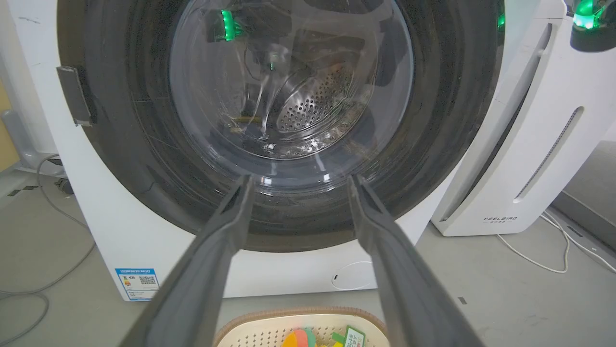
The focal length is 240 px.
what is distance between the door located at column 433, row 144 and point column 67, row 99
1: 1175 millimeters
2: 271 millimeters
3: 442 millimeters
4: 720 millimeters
3
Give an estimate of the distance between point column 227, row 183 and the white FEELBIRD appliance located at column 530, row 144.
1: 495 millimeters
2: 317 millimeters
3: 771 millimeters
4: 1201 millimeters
3
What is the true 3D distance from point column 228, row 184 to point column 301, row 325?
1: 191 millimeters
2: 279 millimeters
2
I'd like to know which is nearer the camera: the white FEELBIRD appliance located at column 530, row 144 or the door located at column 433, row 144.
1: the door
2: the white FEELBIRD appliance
1
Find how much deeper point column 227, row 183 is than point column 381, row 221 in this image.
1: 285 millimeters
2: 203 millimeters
1
